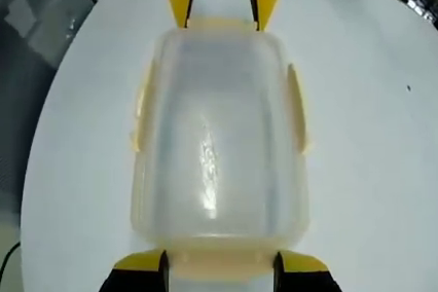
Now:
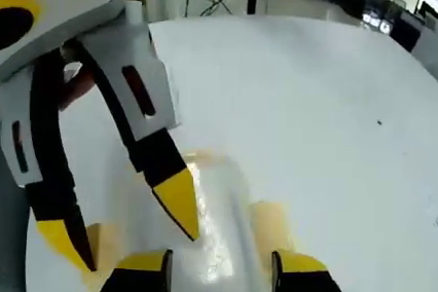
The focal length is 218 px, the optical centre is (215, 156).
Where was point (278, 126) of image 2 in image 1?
[317, 62]
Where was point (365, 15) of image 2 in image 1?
[410, 1]
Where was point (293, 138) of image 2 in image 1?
[331, 76]
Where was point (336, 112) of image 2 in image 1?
[373, 67]
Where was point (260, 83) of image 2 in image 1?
[304, 22]
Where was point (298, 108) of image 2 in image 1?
[338, 52]
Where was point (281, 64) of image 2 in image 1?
[325, 11]
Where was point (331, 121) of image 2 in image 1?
[368, 74]
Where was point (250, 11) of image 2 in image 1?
out of view
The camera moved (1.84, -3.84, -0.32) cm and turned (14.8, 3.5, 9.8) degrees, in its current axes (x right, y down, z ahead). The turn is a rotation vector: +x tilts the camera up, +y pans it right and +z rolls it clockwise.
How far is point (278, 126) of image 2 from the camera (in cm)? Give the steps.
Match in image 1: (317, 62)
Lens distortion: too large to triangulate
Estimated depth: about 30.3 cm
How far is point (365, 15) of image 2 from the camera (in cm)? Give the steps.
Match in image 1: (410, 1)
Lens distortion: too large to triangulate
Estimated depth: about 282.6 cm
